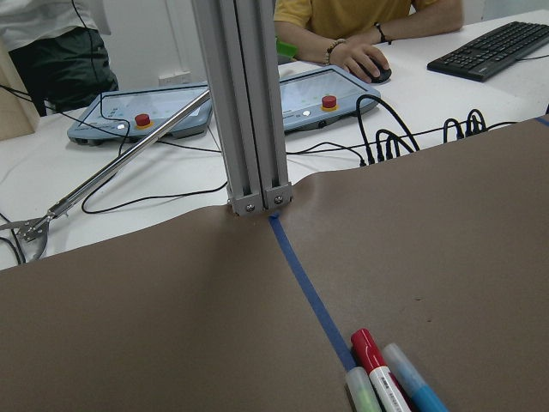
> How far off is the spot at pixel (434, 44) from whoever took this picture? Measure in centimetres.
112.6 centimeters
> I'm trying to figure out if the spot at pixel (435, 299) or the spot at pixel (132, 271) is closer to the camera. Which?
The spot at pixel (435, 299)
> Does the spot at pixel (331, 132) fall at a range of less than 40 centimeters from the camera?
No
